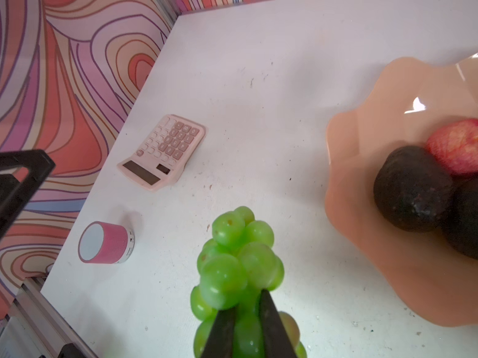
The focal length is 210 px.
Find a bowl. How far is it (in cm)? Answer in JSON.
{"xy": [457, 290], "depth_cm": 17.9}
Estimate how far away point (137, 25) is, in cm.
54.8
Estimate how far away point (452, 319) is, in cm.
15.5
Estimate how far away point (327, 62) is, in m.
0.348
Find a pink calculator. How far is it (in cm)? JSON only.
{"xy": [154, 167], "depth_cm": 37.8}
